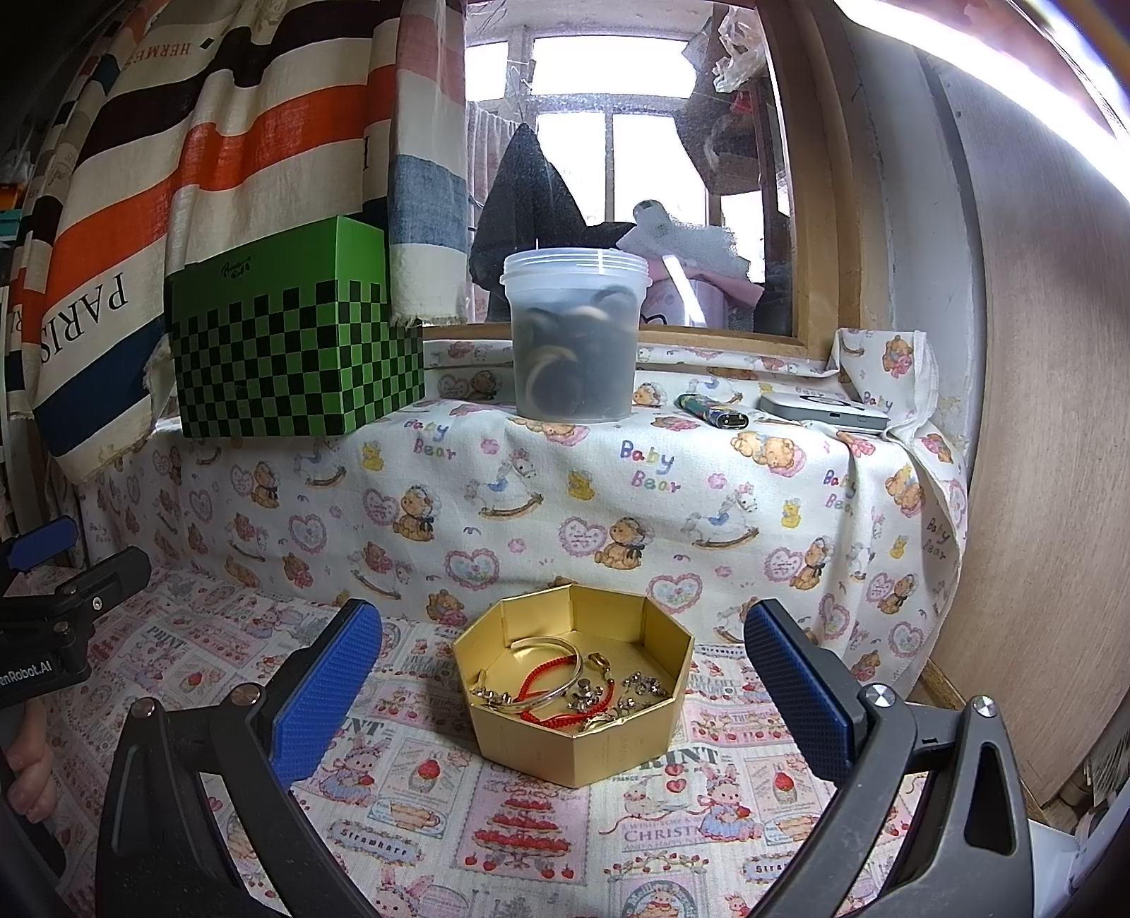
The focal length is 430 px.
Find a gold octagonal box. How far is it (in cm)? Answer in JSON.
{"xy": [566, 753], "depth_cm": 15.7}
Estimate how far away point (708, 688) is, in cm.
23.3
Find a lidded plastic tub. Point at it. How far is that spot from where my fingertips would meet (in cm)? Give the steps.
Where the fingertips would meet: at (568, 595), depth ≈ 12.9 cm
Lidded plastic tub: at (574, 332), depth ≈ 24.6 cm
Forward = object depth - fingertip depth = 24.6 - 12.9 = 11.7 cm
Right of the fingertips ≈ 0.4 cm
Down from the fingertips ≈ -12.1 cm
Distance = √(forward² + right² + down²) = √(11.7² + 0.4² + (-12.1)²) = 16.8 cm
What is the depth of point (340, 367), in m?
0.224
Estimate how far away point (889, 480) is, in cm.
22.6
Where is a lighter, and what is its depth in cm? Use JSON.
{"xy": [714, 414], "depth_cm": 26.4}
